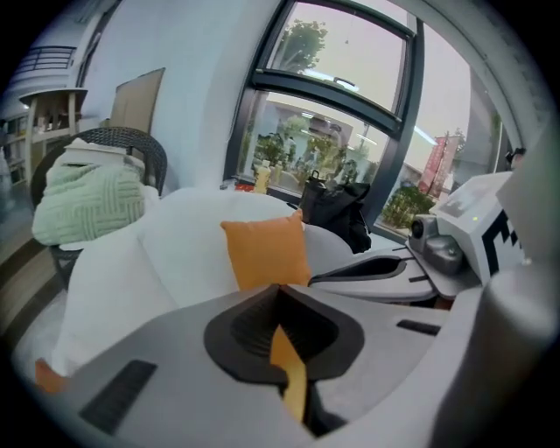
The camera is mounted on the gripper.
distance camera to the black bag (meters) ... 0.468
point (319, 147) to point (203, 158) straight line (meters) ... 0.642
